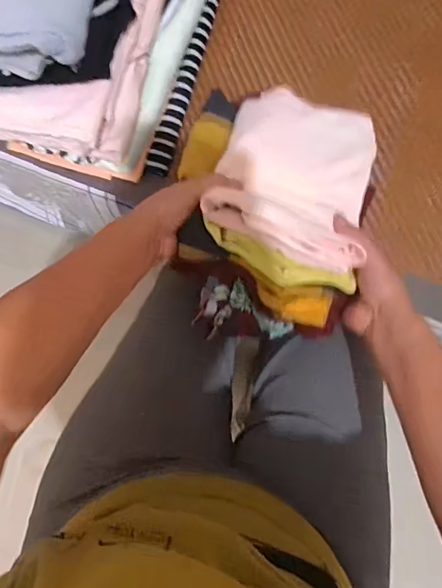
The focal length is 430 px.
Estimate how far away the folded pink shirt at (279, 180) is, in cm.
46.7
